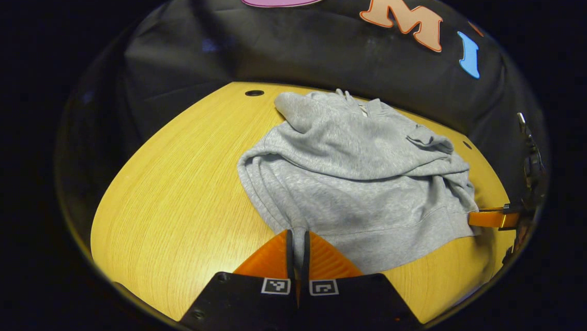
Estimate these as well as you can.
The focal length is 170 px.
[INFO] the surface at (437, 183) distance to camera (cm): 17.6
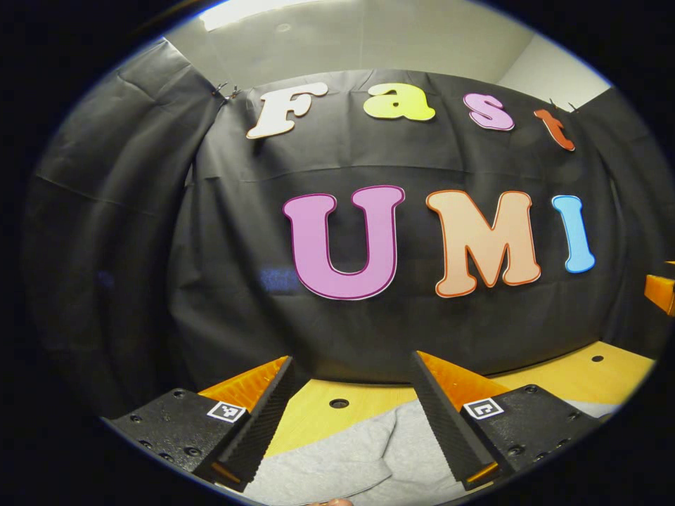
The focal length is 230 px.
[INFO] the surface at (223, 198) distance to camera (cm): 64.1
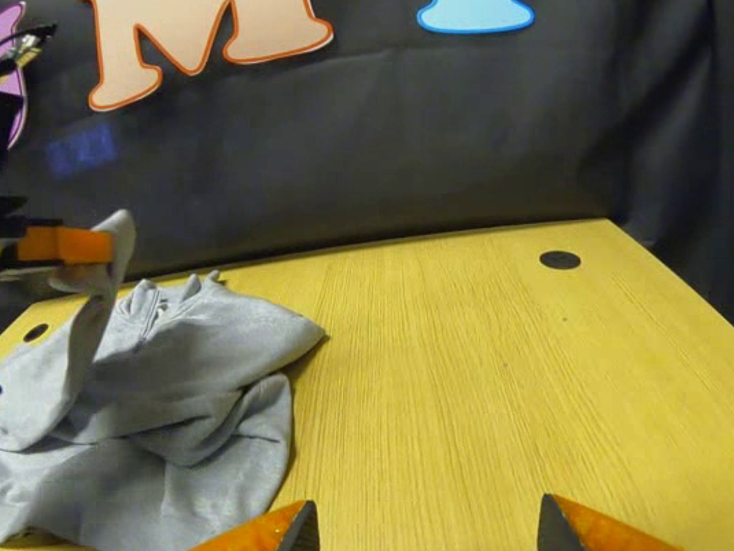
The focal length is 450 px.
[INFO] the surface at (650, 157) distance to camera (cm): 61.9
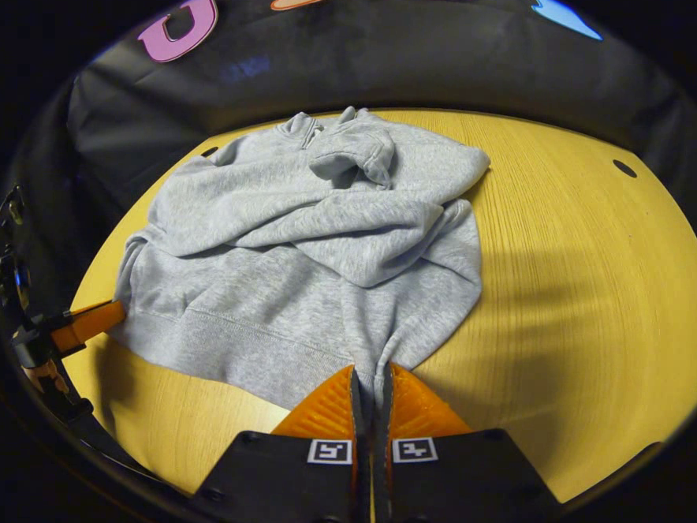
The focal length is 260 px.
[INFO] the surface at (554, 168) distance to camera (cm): 23.9
